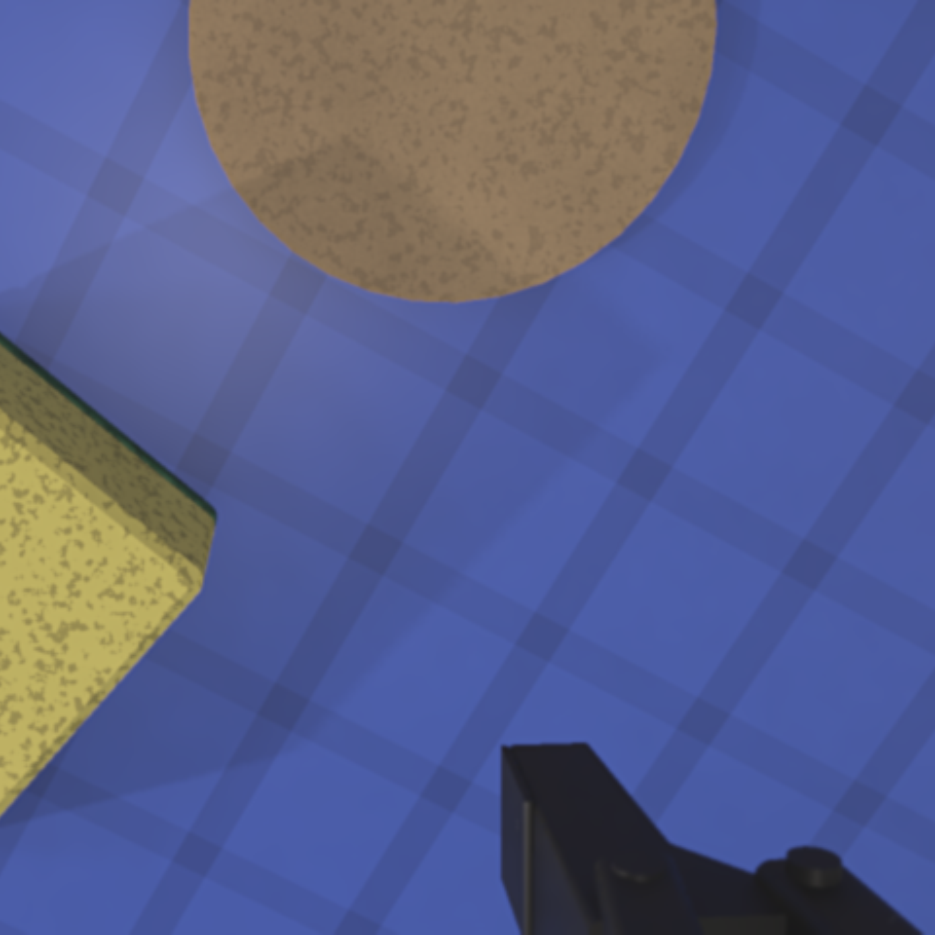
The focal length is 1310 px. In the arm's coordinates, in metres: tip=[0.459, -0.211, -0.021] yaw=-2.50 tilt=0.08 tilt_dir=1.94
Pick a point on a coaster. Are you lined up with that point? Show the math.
Coaster: at (448, 129)
Where the gripper would land: (141, 606)
Offset right in the image ≈ 0.055 m
Offset up in the image ≈ 0.075 m
Image right, in the arm's axes = (cos(yaw), sin(yaw)) = (cos(-2.50), sin(-2.50)) = (-0.801, -0.598)
Image up, in the arm's axes = (-sin(yaw), cos(yaw)) = (0.598, -0.801)
Move = offset right × image right + offset up × image up = 0.055 × (-0.801, -0.598) + 0.075 × (0.598, -0.801) = (0.001, -0.093) m
New position = tip + move = (0.459, -0.211) + (0.001, -0.093) = (0.460, -0.304) m
Distance to move = √(0.001² + (-0.093)²) = 0.093 m
Lined up (within 0.02 m)? 0.093 ≥ 0.02, so no
